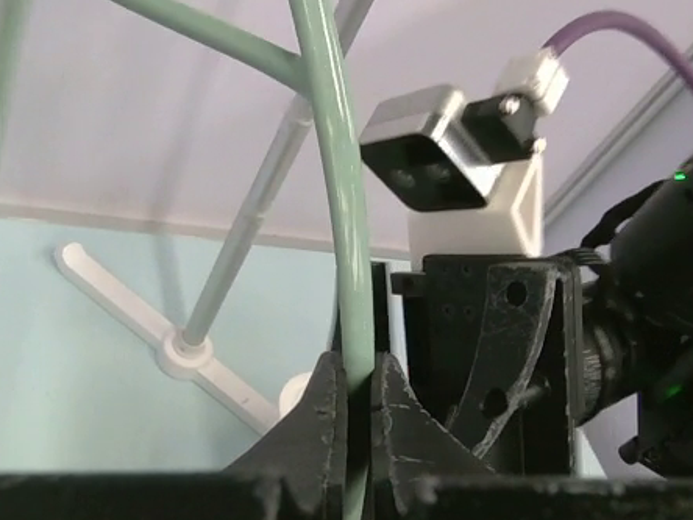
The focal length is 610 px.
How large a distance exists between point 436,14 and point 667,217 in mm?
571

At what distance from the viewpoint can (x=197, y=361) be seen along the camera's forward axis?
0.683 meters

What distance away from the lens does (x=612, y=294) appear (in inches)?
9.53

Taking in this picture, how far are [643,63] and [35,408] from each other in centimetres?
90.3

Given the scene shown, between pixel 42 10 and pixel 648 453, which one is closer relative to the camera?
pixel 648 453

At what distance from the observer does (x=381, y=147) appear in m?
0.216

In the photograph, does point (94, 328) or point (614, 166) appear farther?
point (614, 166)

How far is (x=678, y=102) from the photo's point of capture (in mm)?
917

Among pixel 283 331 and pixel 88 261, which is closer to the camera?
pixel 88 261

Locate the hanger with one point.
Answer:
(330, 150)

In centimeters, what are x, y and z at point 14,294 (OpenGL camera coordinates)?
(-35.8, -3.8, -66.6)

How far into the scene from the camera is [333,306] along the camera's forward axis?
862mm

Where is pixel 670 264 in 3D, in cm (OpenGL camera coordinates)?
(12.3, -0.2, -22.6)

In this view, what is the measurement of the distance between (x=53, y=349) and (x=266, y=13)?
0.419 m

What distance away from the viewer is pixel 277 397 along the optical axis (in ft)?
2.374

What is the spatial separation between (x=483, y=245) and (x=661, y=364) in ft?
0.339

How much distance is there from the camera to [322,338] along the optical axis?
2.698ft

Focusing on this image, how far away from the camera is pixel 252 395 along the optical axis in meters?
0.691
